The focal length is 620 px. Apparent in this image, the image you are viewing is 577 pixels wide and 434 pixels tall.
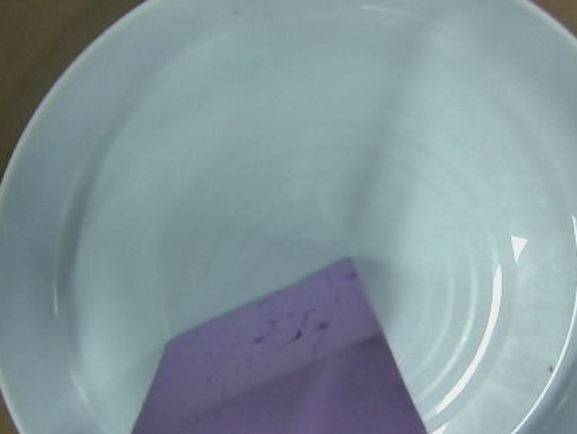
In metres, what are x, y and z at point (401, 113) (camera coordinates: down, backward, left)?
(-0.030, -0.180, -0.032)

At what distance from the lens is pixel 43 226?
0.572 feet

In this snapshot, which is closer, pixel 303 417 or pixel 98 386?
pixel 303 417

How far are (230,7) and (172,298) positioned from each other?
8.4 centimetres

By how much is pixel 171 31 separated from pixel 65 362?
0.100 metres

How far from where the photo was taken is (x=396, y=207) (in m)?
0.185

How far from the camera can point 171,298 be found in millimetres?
186

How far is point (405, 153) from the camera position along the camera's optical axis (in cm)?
18.2

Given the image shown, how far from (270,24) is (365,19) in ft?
0.086

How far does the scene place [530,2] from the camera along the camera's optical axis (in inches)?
6.55

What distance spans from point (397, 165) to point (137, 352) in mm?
96

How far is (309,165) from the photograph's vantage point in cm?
18.1

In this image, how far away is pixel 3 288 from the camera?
17.1cm

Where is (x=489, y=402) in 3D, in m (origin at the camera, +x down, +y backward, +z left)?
(0.060, -0.197, -0.065)

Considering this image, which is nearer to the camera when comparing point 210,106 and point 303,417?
point 303,417

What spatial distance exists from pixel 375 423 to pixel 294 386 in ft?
0.063

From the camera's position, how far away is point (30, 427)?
0.573 ft

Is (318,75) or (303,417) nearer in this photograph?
(303,417)

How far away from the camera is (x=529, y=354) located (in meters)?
0.194

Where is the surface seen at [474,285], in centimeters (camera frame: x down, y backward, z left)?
(2.1, -19.0, -5.7)

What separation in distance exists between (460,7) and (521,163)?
0.158 ft
